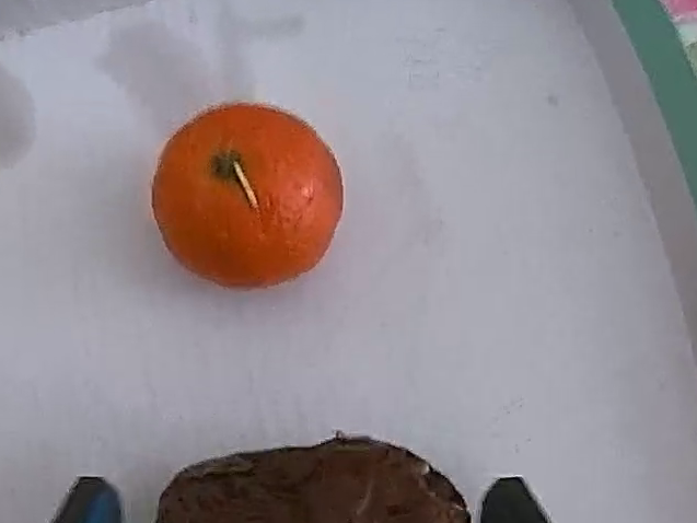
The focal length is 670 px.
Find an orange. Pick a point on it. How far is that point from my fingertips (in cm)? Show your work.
Where the fingertips would meet: at (301, 502), depth ~ 12.9 cm
Orange: at (246, 189), depth ~ 11.6 cm
Forward = object depth - fingertip depth = 11.6 - 12.9 = -1.3 cm
Right of the fingertips ~ -1.0 cm
Down from the fingertips ~ -5.9 cm
Straight-line distance = sqrt(forward**2 + right**2 + down**2) = sqrt((-1.3)**2 + (-1.0)**2 + (-5.9)**2) = 6.1 cm
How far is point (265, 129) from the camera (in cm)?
12.0
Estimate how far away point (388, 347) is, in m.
0.139
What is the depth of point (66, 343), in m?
0.141
